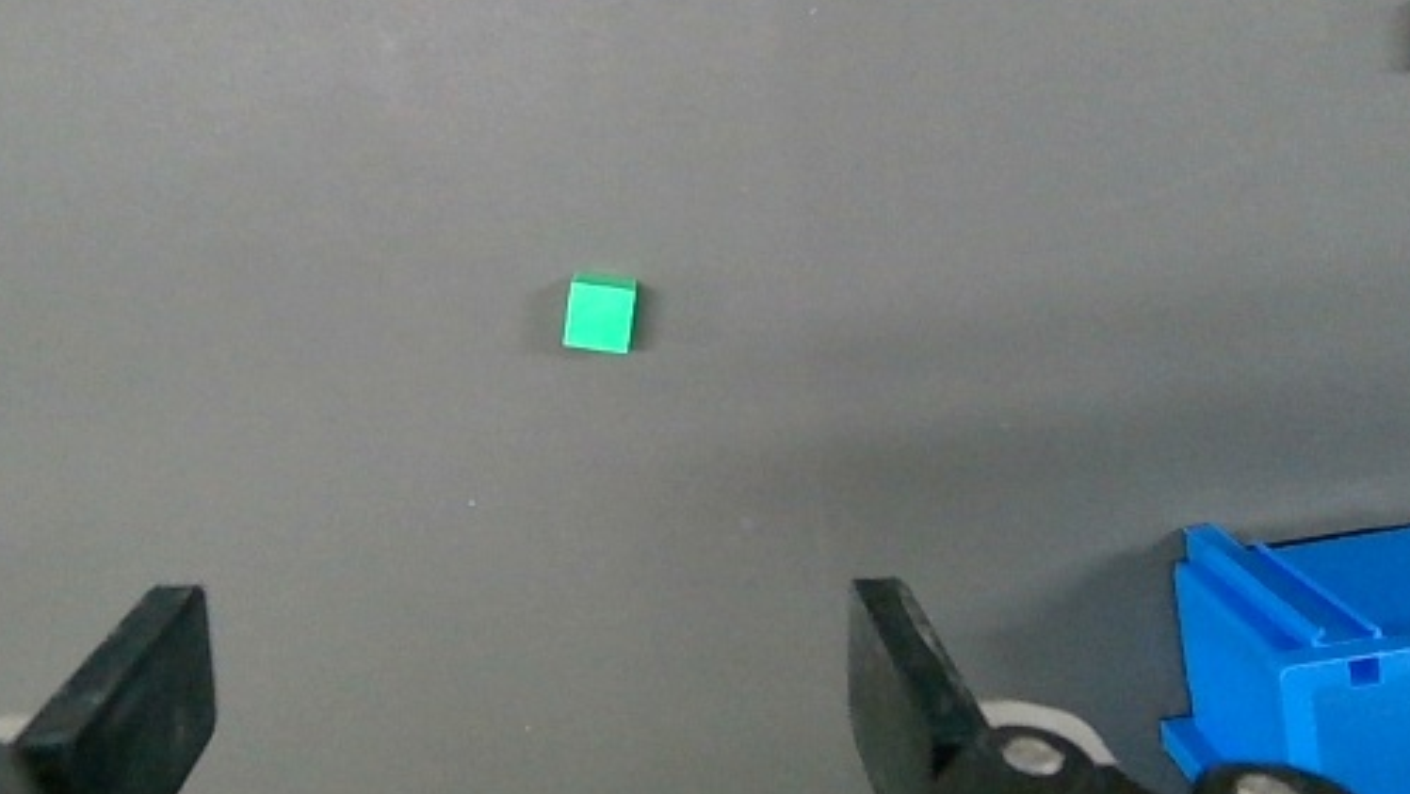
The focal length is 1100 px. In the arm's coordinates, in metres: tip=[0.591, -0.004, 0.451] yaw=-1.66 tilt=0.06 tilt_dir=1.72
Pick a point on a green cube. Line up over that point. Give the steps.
Green cube: pixel (603, 300)
Spot straight below the gripper: (634, 268)
Error right in the image: about -0.017 m
Error up in the image: about -0.016 m
Image right, in the arm's axes = (cos(yaw), sin(yaw)) = (cos(-1.66), sin(-1.66)) = (-0.089, -0.996)
Image up, in the arm's axes = (-sin(yaw), cos(yaw)) = (0.996, -0.089)
Move = error right * image right + error up * image up = -0.017 * (-0.089, -0.996) + (-0.016) * (0.996, -0.089) = (-0.014, 0.018) m
New position = tip + move = (0.591, -0.004) + (-0.014, 0.018) = (0.577, 0.014) m
Length of the move = sqrt((-0.014)^2 + 0.018^2) = 0.023 m
Lined up to begin with (within 0.02 m)? 0.023 >= 0.02, so no
